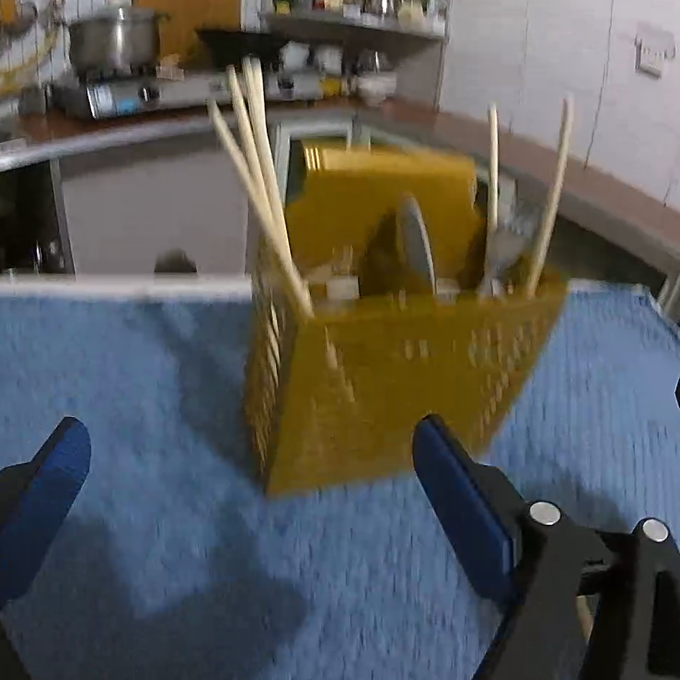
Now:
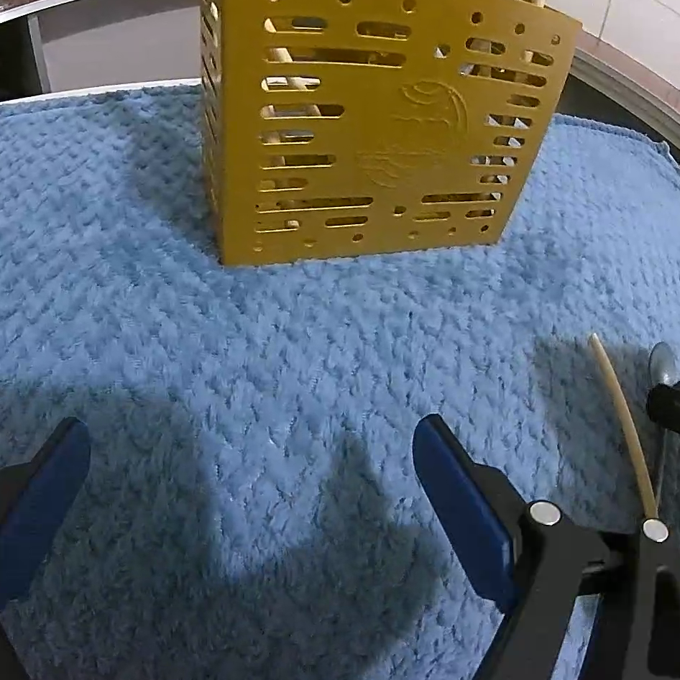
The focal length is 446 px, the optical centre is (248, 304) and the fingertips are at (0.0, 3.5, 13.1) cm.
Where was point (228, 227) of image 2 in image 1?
[274, 474]
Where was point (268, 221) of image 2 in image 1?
[306, 471]
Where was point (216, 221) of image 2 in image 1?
[263, 465]
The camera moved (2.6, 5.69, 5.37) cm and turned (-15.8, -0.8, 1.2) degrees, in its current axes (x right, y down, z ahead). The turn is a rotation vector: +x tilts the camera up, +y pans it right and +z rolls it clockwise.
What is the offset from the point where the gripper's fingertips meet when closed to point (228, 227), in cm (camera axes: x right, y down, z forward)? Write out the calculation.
Same point in image 1: (274, 474)
Lens distortion: too large to triangulate
Depth ≈ 17.7 cm
Right of the camera = (x - centre x) · depth / focal length = (228 - 248) · 17.7 / 446 = -0.8 cm
Down from the camera = (y - centre y) · depth / focal length = (227 - 304) · 17.7 / 446 = -3.1 cm
From the fingertips = (right, down, depth) - fingertips = (-0.8, -3.1, 17.7) - (0.0, 3.5, 13.1) = (-0.8, -6.6, 4.6) cm
Between the fingers? no
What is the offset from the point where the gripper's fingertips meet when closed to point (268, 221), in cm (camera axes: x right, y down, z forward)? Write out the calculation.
Same point in image 1: (306, 471)
Lens distortion: too large to triangulate
Depth ≈ 17.7 cm
Right of the camera = (x - centre x) · depth / focal length = (268 - 248) · 17.7 / 446 = 0.8 cm
Down from the camera = (y - centre y) · depth / focal length = (221 - 304) · 17.7 / 446 = -3.3 cm
From the fingertips = (right, down, depth) - fingertips = (0.8, -3.3, 17.7) - (0.0, 3.5, 13.1) = (0.8, -6.8, 4.6) cm
Between the fingers? no
